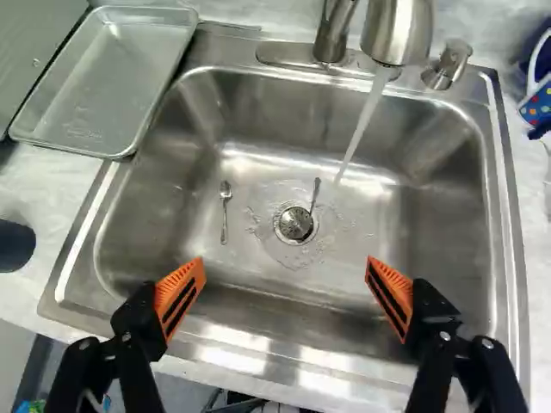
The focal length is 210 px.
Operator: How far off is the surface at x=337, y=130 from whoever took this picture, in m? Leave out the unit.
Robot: 0.439
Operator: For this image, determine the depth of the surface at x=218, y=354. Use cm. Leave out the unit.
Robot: 25.0
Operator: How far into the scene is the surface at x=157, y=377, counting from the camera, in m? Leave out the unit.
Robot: 0.964
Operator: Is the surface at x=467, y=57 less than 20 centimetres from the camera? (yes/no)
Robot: no
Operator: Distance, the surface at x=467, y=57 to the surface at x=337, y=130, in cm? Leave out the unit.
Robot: 22.2
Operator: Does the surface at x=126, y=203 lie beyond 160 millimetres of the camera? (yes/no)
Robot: yes
